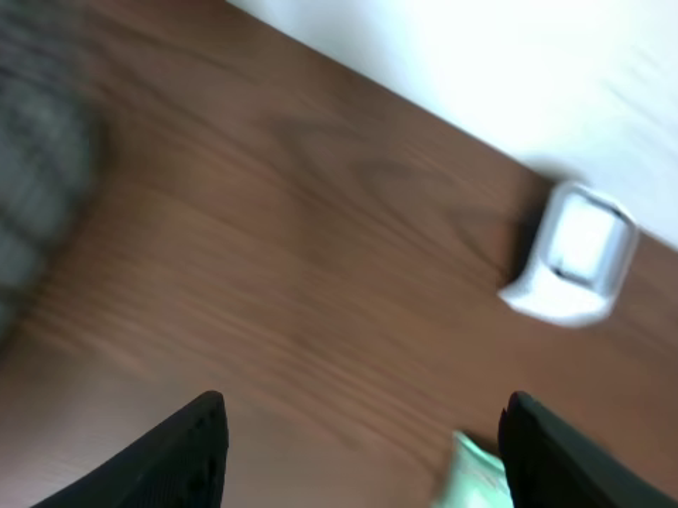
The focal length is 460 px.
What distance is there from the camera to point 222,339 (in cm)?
39.3

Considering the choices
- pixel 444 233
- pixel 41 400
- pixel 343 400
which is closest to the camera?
pixel 41 400

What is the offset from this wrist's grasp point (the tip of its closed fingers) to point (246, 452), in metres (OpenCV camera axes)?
(-0.080, 0.129, 0.285)

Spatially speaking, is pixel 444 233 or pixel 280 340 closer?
pixel 280 340

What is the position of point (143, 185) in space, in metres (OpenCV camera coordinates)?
(-0.166, -0.058, 0.400)

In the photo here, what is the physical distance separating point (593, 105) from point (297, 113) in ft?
0.906

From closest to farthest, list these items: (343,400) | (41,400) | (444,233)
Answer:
1. (41,400)
2. (343,400)
3. (444,233)

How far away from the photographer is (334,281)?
430mm

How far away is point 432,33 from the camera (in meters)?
0.396

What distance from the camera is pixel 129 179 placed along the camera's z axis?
39.8 cm

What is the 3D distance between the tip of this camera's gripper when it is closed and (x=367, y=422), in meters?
0.339

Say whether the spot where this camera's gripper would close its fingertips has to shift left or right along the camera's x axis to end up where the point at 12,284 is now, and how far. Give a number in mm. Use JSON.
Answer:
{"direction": "left", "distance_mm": 210}

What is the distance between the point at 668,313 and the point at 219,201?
54.3 centimetres

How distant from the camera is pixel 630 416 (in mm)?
494

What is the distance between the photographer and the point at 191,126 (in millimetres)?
423

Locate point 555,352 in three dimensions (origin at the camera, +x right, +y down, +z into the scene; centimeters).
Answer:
(23.5, 10.7, 48.4)

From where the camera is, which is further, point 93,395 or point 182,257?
point 182,257

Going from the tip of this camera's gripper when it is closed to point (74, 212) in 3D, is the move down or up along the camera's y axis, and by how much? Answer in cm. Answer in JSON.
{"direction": "up", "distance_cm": 6.6}

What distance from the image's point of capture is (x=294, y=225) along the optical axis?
0.430 meters

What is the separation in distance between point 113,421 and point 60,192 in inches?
6.91

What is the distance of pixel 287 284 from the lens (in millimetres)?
417

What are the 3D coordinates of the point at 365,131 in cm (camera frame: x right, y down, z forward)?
(2.7, -12.5, 47.1)

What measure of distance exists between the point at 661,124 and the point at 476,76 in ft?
0.556

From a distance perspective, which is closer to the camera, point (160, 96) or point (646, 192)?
point (160, 96)

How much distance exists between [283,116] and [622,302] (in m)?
0.441

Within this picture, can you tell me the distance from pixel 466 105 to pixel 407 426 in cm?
32.3

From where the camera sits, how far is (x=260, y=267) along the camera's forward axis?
0.414 meters
